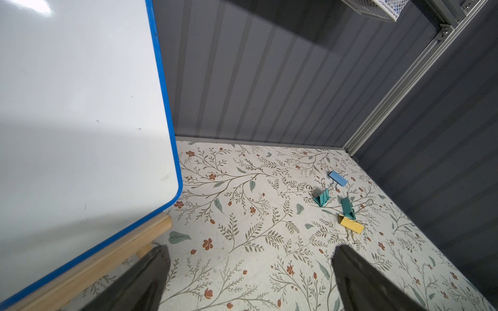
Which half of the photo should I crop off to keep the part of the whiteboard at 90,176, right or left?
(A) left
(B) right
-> B
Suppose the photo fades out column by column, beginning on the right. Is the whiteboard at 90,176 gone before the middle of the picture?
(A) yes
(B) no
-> B
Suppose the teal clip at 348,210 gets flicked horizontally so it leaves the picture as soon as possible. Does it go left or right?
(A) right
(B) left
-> A
